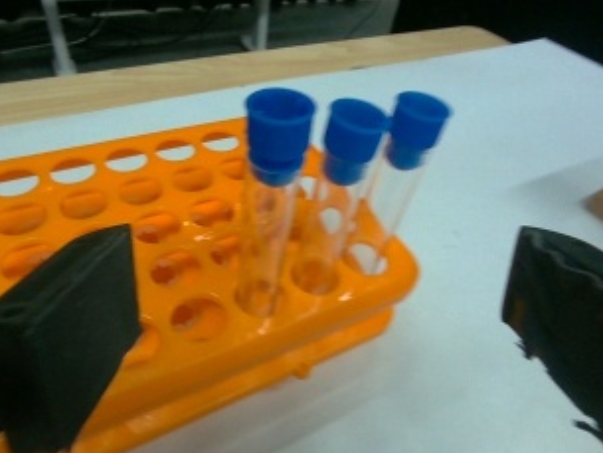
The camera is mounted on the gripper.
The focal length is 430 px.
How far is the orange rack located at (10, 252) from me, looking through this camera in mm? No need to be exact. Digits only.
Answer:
146
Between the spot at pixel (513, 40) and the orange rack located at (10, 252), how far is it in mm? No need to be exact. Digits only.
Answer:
1245
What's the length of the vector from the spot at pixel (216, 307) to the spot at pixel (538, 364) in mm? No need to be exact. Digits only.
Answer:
156
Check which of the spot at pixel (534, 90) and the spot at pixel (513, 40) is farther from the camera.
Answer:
spot at pixel (513, 40)
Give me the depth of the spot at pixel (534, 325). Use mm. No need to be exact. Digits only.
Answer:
84
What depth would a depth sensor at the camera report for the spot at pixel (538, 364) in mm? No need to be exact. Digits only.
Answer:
203
